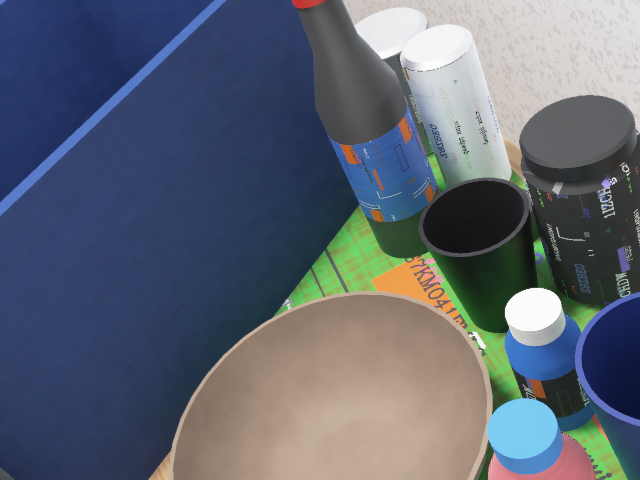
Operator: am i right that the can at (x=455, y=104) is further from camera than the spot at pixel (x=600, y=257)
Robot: yes
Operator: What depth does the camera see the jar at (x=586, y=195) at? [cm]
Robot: 47.1 cm
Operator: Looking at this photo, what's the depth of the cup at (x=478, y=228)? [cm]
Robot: 56.1 cm
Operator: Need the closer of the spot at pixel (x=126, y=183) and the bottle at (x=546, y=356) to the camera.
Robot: the bottle at (x=546, y=356)
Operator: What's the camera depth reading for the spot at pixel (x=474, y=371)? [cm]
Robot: 47.9 cm
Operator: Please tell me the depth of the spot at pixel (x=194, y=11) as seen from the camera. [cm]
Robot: 70.4 cm
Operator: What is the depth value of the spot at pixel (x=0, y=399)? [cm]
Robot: 48.1 cm
